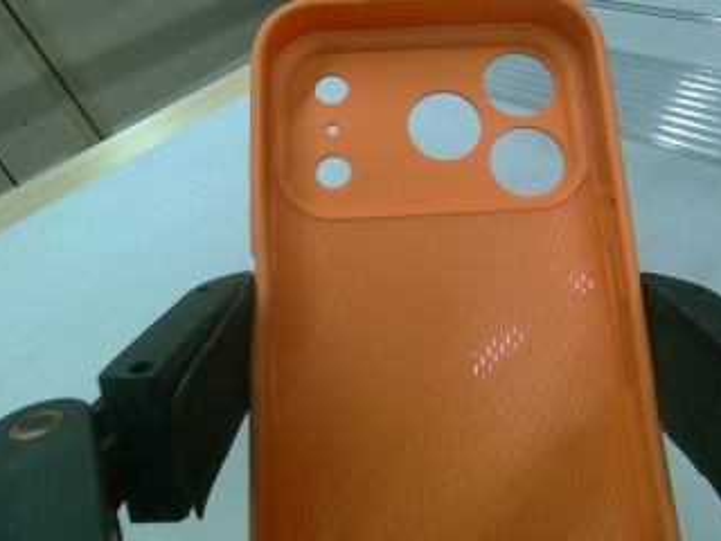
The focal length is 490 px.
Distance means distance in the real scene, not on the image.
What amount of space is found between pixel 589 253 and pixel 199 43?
1.607 metres

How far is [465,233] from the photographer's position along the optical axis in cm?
9.3

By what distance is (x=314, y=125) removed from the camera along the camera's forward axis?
10.0 cm

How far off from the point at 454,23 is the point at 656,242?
17.6cm

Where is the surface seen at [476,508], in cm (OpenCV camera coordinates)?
(2.0, 4.1, 8.3)

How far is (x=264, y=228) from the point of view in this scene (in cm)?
9.0

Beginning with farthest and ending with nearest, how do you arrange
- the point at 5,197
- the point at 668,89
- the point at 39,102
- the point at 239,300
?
the point at 39,102
the point at 5,197
the point at 668,89
the point at 239,300

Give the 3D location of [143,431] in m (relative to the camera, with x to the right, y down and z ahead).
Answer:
(-0.027, 0.020, 0.064)

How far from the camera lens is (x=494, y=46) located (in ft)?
0.325

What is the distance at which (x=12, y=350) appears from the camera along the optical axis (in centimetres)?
26.7

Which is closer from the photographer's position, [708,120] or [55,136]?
[708,120]

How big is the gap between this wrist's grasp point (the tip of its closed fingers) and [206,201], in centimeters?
24.2

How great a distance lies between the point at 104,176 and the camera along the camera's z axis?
36.6 cm

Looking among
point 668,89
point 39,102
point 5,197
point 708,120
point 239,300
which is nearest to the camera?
point 239,300

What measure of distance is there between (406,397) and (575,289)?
3.7 centimetres

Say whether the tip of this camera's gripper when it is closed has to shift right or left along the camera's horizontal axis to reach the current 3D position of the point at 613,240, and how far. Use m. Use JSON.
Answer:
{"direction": "right", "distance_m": 0.028}

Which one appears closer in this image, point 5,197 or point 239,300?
point 239,300

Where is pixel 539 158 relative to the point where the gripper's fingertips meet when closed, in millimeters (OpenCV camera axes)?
(87, -73, 167)

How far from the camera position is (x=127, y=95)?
1.399 metres

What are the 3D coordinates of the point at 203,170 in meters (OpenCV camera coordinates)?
(-0.106, -0.069, 0.343)

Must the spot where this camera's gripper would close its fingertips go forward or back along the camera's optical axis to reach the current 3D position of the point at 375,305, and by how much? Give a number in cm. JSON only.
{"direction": "back", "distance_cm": 2.1}

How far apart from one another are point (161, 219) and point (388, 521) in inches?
10.83

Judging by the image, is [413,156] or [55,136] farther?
[55,136]

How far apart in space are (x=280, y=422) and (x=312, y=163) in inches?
1.94

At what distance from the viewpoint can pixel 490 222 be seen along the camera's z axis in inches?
3.66

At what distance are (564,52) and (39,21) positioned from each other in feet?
4.783

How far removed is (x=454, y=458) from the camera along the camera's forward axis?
0.085 meters
